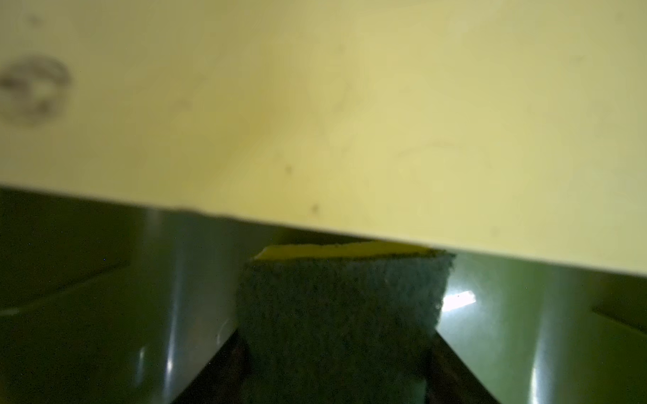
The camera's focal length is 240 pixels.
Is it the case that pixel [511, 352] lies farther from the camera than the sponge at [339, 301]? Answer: Yes.
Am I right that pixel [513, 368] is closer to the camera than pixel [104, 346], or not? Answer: No.
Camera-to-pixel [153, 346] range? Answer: About 3.8 inches.
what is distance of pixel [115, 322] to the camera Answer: About 3.3 inches.
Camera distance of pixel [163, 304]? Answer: About 3.8 inches.
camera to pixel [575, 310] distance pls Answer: About 4.0 inches.
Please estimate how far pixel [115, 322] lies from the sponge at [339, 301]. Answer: About 3.1 inches.
